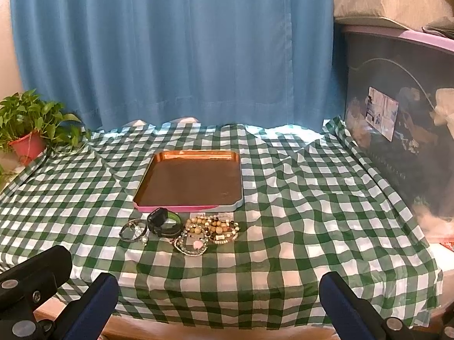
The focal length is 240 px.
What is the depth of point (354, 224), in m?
0.466
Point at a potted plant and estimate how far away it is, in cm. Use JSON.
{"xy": [25, 131], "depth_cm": 64.0}
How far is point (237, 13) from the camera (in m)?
0.555
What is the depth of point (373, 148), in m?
0.581
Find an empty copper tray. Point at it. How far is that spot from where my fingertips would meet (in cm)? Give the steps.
Where the fingertips would meet: pixel (221, 269), depth ≈ 12.9 cm
Empty copper tray: pixel (195, 155), depth ≈ 69.9 cm
Forward = object depth - fingertip depth = 69.9 - 12.9 = 57.0 cm
Right of the fingertips ≈ -7.2 cm
Down from the fingertips ≈ -18.1 cm
Total distance = √(forward² + right² + down²) = √(57.0² + (-7.2)² + (-18.1)²) = 60.2 cm
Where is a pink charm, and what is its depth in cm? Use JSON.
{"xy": [195, 244], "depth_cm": 44.3}
